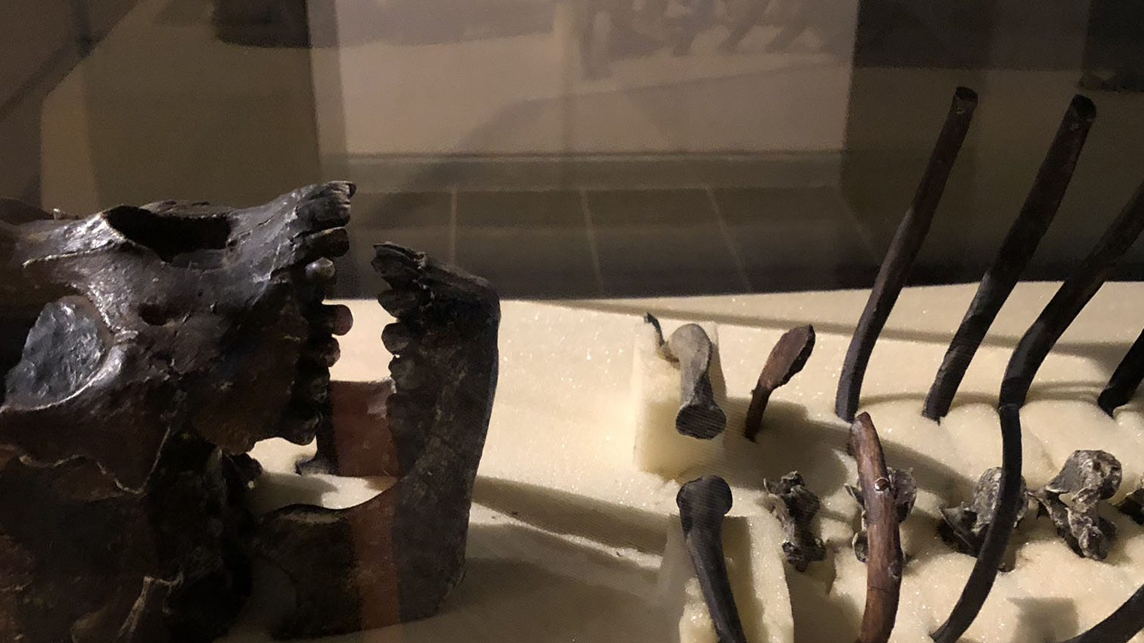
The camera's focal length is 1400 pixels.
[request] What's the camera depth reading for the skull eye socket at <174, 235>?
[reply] Approx. 0.422 m
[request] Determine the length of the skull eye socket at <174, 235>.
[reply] Approx. 0.038 m
